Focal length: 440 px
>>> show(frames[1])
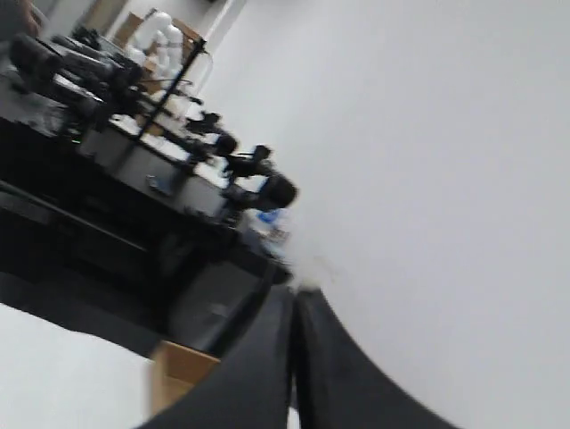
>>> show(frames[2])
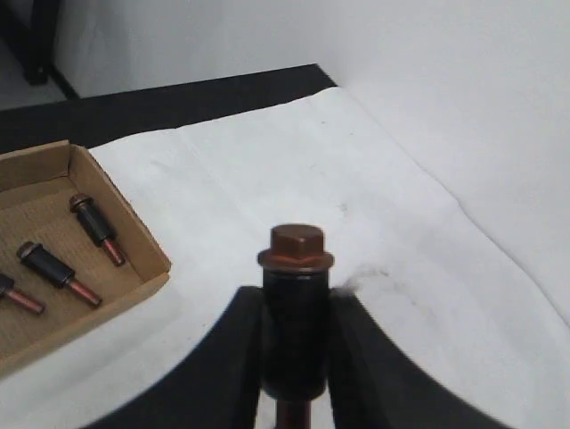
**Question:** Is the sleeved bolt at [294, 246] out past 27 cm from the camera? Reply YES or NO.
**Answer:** NO

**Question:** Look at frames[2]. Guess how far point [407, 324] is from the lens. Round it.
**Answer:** Around 51 cm

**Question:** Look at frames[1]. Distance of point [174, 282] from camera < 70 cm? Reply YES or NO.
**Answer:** NO

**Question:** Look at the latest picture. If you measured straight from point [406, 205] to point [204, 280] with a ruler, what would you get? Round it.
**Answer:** Around 36 cm

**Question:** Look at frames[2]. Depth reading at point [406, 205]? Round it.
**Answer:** Around 67 cm

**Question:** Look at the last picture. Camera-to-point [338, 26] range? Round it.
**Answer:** Around 70 cm

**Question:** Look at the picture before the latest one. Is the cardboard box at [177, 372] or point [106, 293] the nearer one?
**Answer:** The cardboard box at [177, 372]

